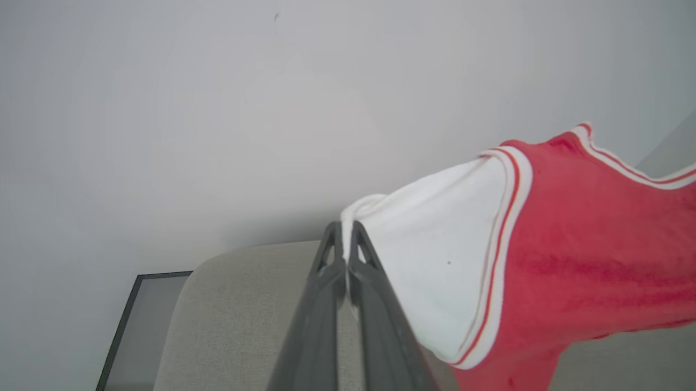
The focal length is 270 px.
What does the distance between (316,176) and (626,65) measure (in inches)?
20.61

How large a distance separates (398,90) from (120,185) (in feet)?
1.729

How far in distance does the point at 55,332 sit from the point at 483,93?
1.046 metres

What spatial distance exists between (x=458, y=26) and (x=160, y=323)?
0.576 metres

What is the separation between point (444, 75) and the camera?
37.5cm

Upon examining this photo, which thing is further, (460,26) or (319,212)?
(319,212)

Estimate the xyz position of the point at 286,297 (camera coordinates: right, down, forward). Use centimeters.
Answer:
(-9.0, 16.7, 40.5)

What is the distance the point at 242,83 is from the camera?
1.193 feet

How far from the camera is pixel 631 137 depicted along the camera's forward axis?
0.494 meters

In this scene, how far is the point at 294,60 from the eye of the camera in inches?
13.59

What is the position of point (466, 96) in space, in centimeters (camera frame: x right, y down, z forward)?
(18.3, -13.8, 40.4)

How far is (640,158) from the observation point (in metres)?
0.541

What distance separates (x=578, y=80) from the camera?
1.293ft

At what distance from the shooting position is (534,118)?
1.460 feet

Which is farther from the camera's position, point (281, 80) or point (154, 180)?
point (154, 180)

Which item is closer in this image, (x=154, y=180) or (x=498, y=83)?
(x=498, y=83)

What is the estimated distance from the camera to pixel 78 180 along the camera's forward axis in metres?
0.468

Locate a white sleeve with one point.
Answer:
(435, 260)
